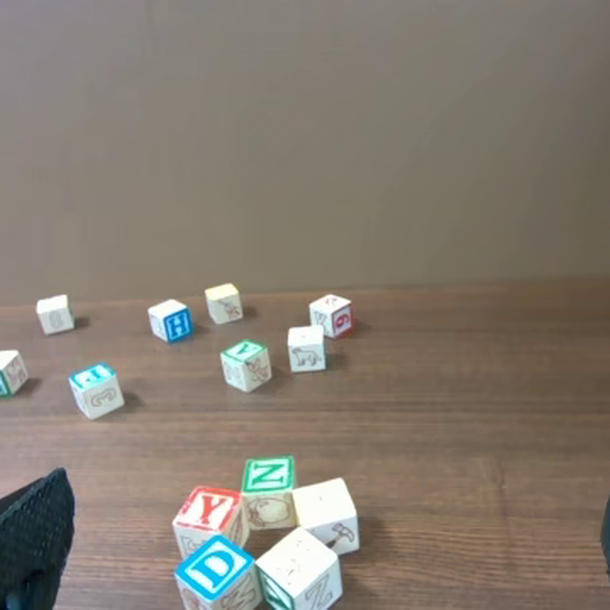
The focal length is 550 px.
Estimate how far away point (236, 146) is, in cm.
57.1
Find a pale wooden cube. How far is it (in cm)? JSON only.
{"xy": [300, 565], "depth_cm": 27.1}
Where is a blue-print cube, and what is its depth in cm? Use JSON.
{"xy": [217, 573], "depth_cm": 27.0}
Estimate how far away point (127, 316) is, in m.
0.614
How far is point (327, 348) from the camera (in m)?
0.518
